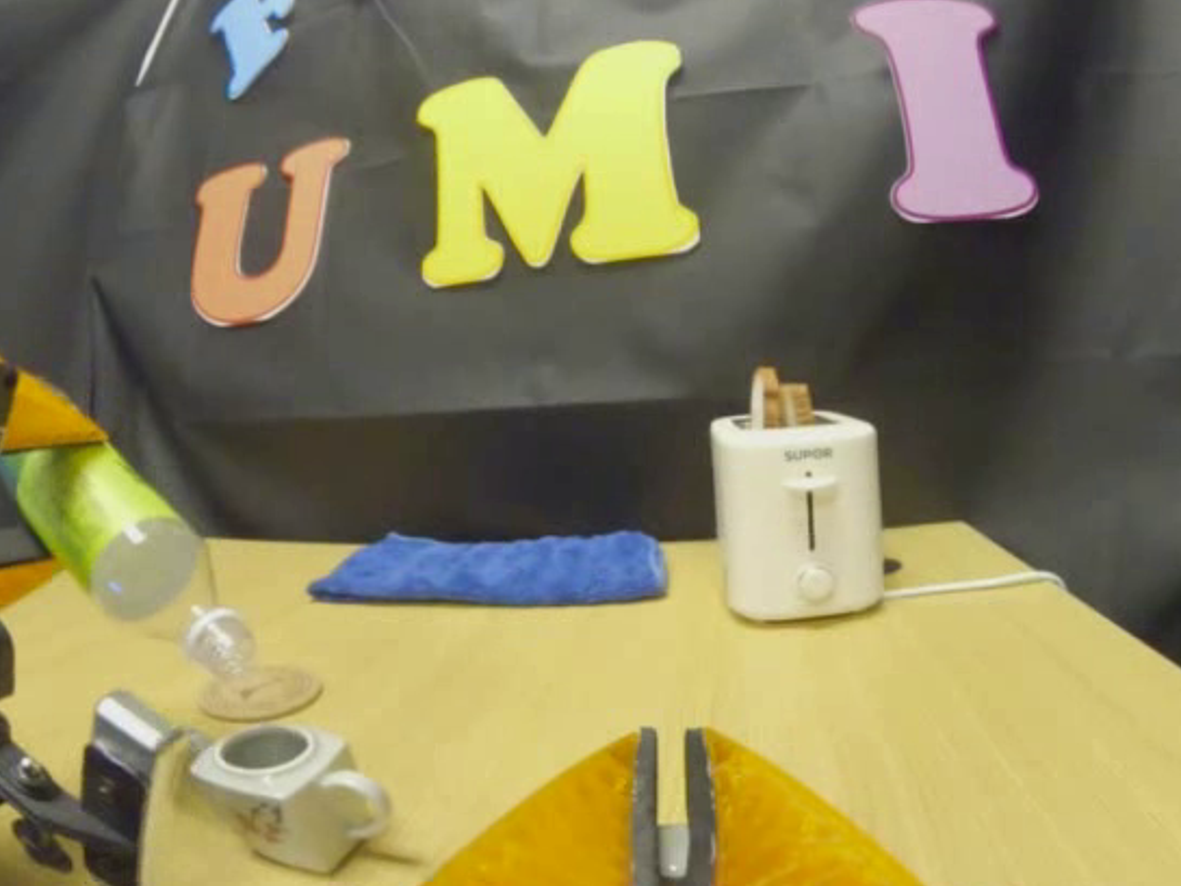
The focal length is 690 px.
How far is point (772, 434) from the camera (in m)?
0.526
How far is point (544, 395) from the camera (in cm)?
78.2
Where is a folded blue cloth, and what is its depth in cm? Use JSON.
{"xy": [495, 568], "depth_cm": 66.2}
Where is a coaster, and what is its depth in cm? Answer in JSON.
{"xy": [258, 694], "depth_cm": 37.9}
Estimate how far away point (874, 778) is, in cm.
28.4
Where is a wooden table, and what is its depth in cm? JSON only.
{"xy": [1023, 761], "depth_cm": 27.3}
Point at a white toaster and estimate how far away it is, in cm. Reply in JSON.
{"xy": [798, 514], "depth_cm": 50.6}
